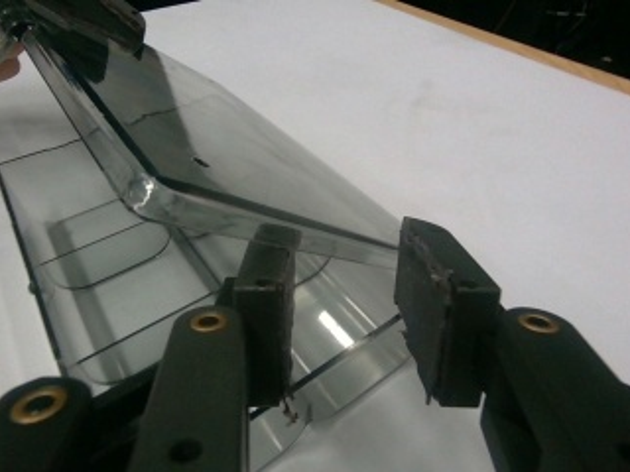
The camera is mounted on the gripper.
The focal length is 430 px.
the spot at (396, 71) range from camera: 39.3 centimetres
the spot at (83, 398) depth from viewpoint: 5.7 centimetres
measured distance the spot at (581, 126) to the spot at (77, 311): 35.7 centimetres
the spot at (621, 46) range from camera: 150.1 centimetres
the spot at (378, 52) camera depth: 42.6 centimetres
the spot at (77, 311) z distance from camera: 19.3 centimetres
